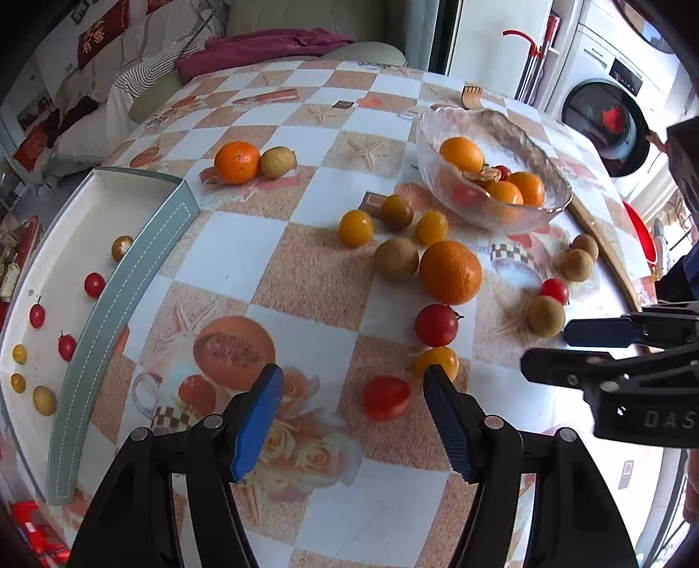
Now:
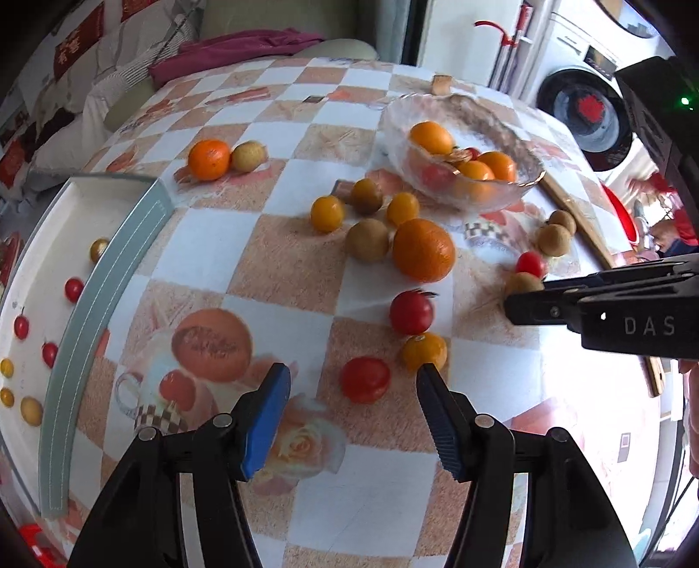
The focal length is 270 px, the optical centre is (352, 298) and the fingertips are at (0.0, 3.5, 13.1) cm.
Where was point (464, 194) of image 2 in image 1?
[493, 216]
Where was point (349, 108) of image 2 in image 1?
[379, 116]
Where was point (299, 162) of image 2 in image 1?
[328, 170]
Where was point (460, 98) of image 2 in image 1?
[492, 113]
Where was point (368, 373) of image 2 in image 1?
[389, 392]
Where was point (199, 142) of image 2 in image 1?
[227, 144]
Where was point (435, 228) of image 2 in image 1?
[464, 251]
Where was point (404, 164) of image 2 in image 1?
[434, 181]
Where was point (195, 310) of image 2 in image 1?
[218, 316]
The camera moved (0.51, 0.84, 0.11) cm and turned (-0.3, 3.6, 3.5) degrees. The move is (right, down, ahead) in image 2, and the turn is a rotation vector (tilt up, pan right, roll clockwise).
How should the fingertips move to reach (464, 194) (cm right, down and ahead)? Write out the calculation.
Match in image 1: (493, 216)
Lens distortion: large, but it mostly cancels out here
Corrected for the turn = (493, 216) rotated by (0.3, -3.6, -3.5) degrees = (467, 209)
Parallax in y = 209 − 194 = 15 px
Pixels from centre = 209 − 298 = -89 px
Depth = (focal length × move down − pixels from centre × move ahead) ÷ parallax = (270 × 0.84 − (-89) × 0.11) ÷ 15 = (226.8 − (-9.79)) ÷ 15 = 236.59 ÷ 15 = 15.8 cm
Right of the camera ≈ 7.4 cm
Down from the camera ≈ -6.9 cm
Offset = (right, down, depth) − fingertips = (7.4, -6.9, 15.8) − (0.0, 3.5, 13.1) = (7.4, -10.4, 2.7) cm
Would closing now pinch that exact spot? no
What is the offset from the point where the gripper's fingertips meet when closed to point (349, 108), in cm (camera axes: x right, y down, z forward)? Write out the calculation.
Match in image 1: (379, 116)
Lens distortion: too large to triangulate
Depth by eye ≈ 24.1 cm
Right of the camera ≈ -0.3 cm
Down from the camera ≈ -20.7 cm
Offset = (right, down, depth) − fingertips = (-0.3, -20.7, 24.1) − (0.0, 3.5, 13.1) = (-0.3, -24.2, 11.0) cm
Would closing now pinch that exact spot? no
